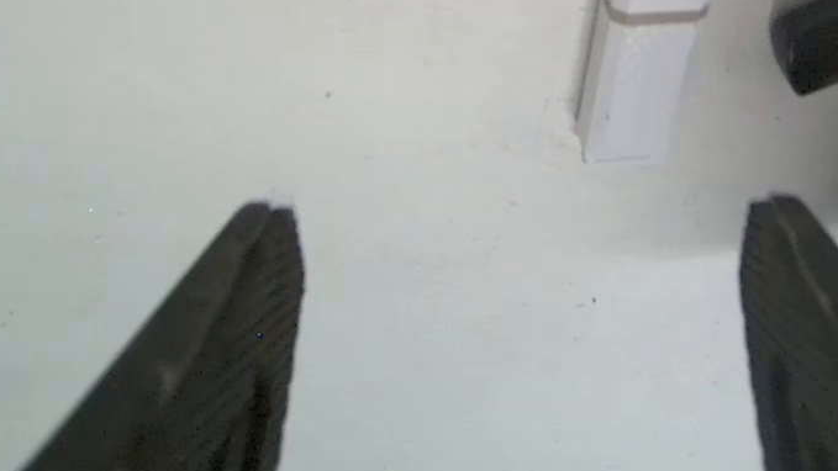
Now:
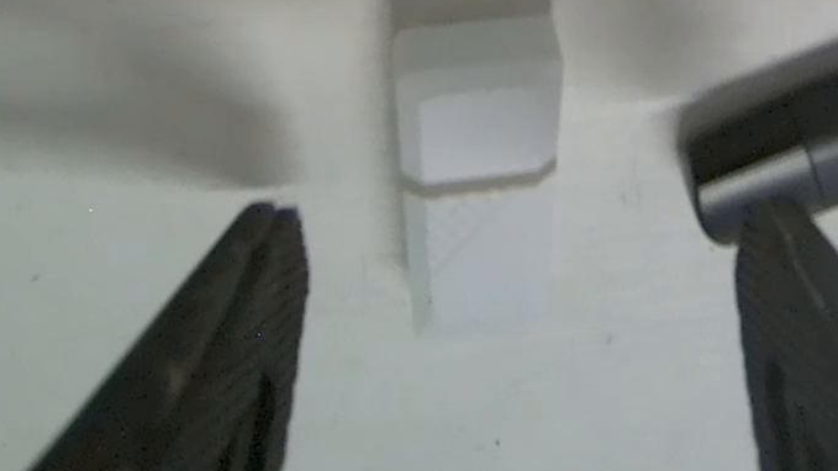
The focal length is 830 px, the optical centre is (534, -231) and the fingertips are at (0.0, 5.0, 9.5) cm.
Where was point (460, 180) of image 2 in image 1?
[651, 13]
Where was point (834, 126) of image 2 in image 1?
out of view
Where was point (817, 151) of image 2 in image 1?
out of view
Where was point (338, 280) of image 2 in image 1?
[527, 118]
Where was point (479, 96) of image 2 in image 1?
out of view
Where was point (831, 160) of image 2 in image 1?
out of view
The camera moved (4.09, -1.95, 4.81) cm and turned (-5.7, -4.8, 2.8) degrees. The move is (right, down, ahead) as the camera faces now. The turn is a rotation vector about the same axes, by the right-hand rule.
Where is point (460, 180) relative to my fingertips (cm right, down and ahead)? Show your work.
Same point in image 1: (651, 13)
Lens distortion: small
Corrected for the turn = (651, 13) rotated by (5.7, 4.8, -2.8) degrees = (729, -79)
Disparity in x = 729 - 460 = 269 px
Pixels from centre = 729 - 534 = 195 px
Depth = (focal length * move right - pixels from centre * move ahead) / disparity = (830 * 4.09 - 195 * 4.81) / 269 = (3394.7 - 937.95) / 269 = 2456.75 / 269 = 9.1 cm
Right of the camera ≈ -0.8 cm
Down from the camera ≈ 4.2 cm
From the fingertips = (right, down, depth) - fingertips = (-0.8, 4.2, 9.1) - (0.0, 5.0, 9.5) = (-0.8, -0.8, -0.4) cm
Is that point where the fingertips would close? yes
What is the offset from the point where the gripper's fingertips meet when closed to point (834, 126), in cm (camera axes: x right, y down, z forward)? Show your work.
Same point in image 1: out of view, so can't triangulate
Depth by eye ≈ 10.1 cm
Right of the camera ≈ 3.7 cm
Down from the camera ≈ 4.1 cm
From the fingertips = (right, down, depth) - fingertips = (3.7, 4.1, 10.1) - (0.0, 5.0, 9.5) = (3.7, -0.9, 0.6) cm
Is that point where the fingertips would close? maybe
